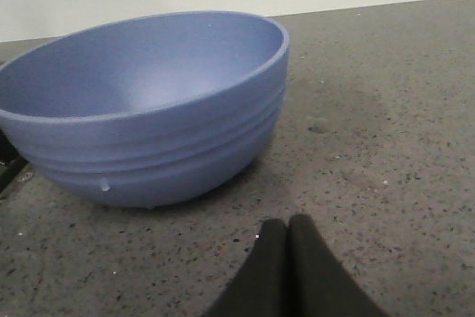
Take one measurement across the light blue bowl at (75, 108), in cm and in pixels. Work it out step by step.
Actual size ≈ 12.0 cm
Edge pixels: (5, 132), (283, 92)
Apparent size = √((283 − 5)² + (132 − 92)²) = 281 px
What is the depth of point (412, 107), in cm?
31.0
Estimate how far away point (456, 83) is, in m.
0.337
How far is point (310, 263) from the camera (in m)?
0.088
